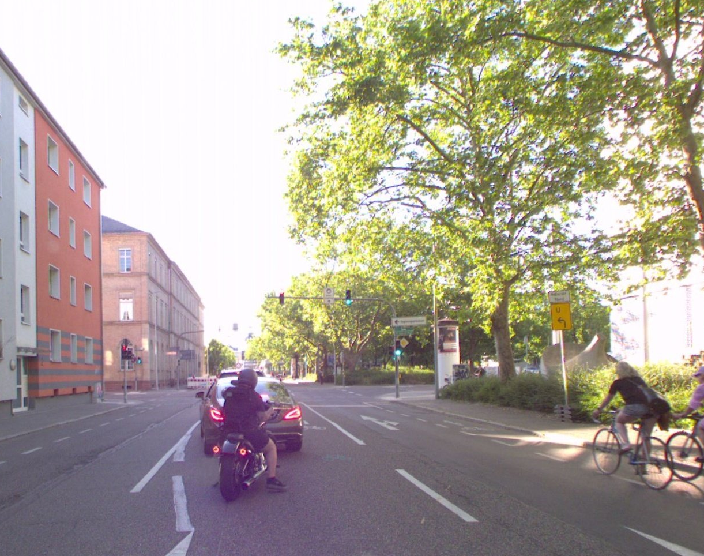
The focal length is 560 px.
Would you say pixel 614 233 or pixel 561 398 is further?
pixel 614 233

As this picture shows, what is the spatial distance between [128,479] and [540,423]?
11.7m

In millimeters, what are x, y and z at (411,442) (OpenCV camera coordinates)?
(1172, 3402, 11730)

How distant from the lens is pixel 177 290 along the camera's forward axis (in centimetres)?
6471

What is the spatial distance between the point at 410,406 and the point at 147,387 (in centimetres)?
2886

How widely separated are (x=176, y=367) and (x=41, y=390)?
41247 millimetres

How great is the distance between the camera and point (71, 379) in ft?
77.7

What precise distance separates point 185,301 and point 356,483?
67370 millimetres

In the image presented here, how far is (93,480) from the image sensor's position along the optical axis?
7.35m

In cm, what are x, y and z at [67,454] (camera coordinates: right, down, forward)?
(-563, 339, 992)

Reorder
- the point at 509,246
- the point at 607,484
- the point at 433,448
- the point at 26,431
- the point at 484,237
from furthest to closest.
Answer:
the point at 509,246, the point at 484,237, the point at 26,431, the point at 433,448, the point at 607,484

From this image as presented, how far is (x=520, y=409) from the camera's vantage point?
768 inches

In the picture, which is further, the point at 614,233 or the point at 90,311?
the point at 90,311

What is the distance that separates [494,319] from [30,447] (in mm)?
16844

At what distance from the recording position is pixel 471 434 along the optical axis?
13652 millimetres

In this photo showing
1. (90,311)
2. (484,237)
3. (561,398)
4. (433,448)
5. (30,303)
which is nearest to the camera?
(433,448)

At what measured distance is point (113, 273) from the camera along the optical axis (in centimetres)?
4624

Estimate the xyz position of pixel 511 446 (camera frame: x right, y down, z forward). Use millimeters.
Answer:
(3064, 3340, 11537)

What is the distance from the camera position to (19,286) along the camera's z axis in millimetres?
18917

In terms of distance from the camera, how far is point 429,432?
1404 cm

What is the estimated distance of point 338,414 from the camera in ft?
62.6

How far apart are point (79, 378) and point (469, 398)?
17907 mm
